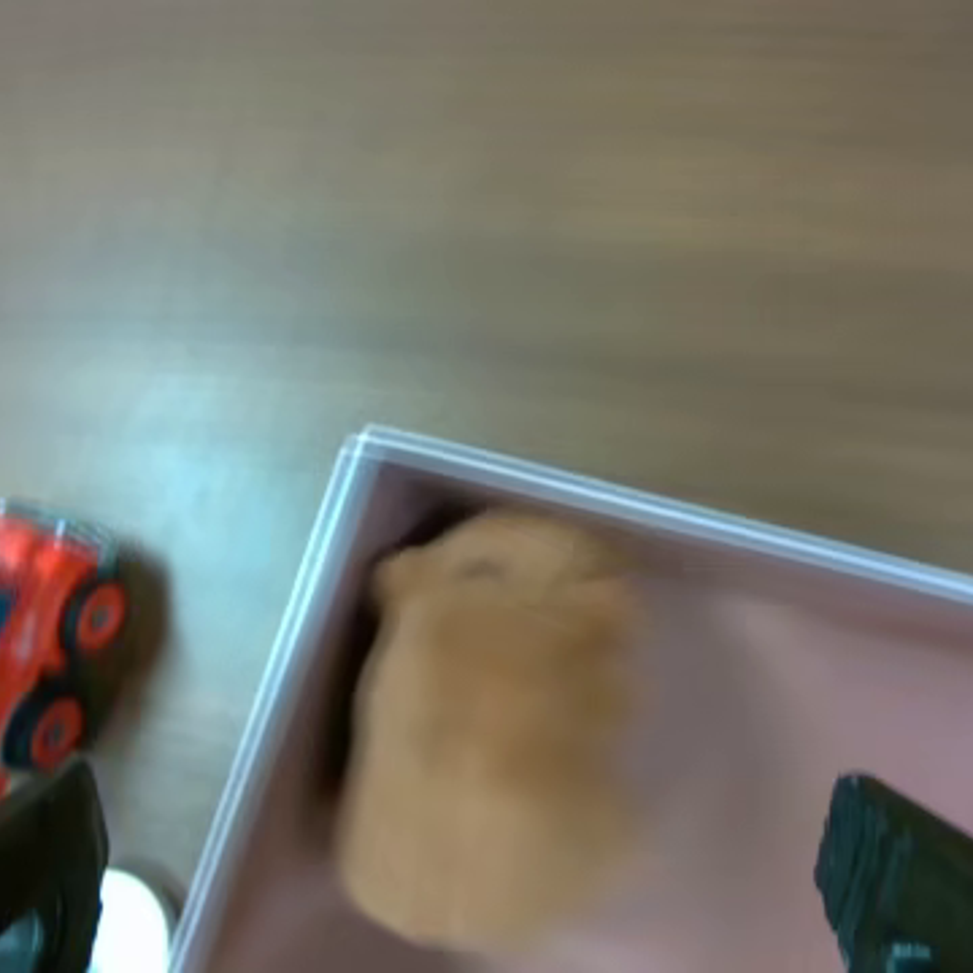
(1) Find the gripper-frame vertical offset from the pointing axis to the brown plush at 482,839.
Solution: 0.076 meters down
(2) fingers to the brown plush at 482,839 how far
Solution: approx. 0.101 meters
